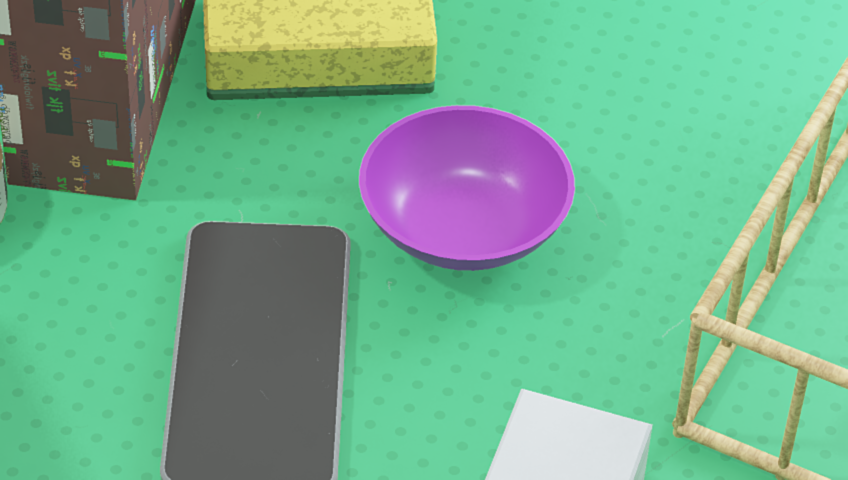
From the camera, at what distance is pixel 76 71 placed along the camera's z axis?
3.762 feet

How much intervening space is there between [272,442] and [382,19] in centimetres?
24.3

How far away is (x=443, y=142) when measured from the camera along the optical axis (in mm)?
1214

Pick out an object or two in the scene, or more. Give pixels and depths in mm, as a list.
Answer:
- bowl [466,186]: 1211 mm

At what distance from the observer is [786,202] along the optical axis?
44.93 inches

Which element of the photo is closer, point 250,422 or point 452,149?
point 250,422

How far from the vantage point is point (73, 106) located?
45.77 inches

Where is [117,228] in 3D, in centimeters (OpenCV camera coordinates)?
(-14.0, -0.5, 119.1)

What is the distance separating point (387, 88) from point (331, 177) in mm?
61

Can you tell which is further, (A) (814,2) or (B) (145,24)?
(A) (814,2)

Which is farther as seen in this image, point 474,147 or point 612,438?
point 474,147

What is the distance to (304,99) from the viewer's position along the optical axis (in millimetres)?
1253

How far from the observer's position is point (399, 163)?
1.204 m

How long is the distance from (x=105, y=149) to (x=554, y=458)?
0.882ft

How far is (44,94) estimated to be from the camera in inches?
45.66

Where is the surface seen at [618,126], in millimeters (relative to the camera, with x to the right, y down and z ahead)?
(93, -54, 1248)

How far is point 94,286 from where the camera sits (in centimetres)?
116.6

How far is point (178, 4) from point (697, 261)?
0.913ft
